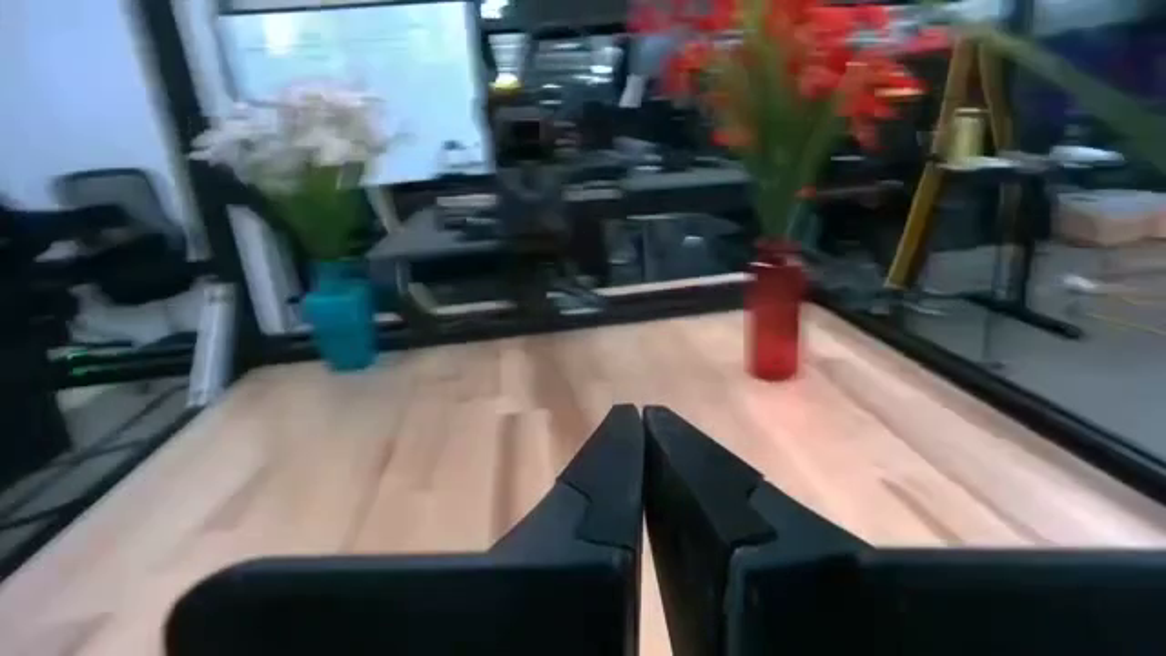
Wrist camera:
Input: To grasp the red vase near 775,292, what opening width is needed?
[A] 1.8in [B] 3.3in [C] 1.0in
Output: [A] 1.8in
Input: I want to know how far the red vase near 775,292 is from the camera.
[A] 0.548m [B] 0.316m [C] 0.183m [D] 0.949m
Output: [A] 0.548m
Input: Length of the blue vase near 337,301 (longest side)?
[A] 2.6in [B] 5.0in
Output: [B] 5.0in
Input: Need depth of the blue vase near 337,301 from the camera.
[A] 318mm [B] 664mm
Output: [B] 664mm
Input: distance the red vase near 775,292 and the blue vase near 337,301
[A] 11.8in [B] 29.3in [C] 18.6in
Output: [C] 18.6in
